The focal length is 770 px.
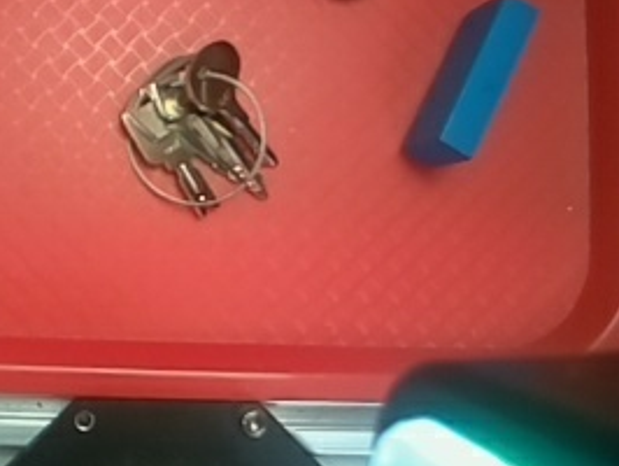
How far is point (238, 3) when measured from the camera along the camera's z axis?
295 mm

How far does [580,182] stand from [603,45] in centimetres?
5.5

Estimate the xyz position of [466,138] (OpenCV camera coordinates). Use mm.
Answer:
(54, -33, 287)

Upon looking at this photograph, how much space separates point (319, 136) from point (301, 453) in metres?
0.117

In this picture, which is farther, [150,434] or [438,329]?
[438,329]

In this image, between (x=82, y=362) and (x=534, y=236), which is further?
(x=534, y=236)

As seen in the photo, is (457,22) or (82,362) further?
(457,22)

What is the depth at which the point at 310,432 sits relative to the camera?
29.7cm

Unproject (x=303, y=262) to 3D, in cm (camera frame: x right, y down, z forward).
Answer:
(-0.2, 1.1, 30.0)

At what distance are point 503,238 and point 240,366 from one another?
0.116 m

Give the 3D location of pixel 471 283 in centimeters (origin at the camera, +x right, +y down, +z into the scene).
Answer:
(6.1, 1.9, 31.9)

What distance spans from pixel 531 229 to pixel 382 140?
0.225 feet

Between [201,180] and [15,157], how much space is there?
0.230 ft

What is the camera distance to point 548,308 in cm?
32.8

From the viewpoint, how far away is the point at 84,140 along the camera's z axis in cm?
27.7

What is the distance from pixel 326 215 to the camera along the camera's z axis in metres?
0.303

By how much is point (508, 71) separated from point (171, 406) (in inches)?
6.61

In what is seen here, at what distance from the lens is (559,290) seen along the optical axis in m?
0.330

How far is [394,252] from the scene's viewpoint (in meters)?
0.310

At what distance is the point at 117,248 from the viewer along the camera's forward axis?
0.280 metres

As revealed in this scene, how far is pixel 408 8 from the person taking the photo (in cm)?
31.4
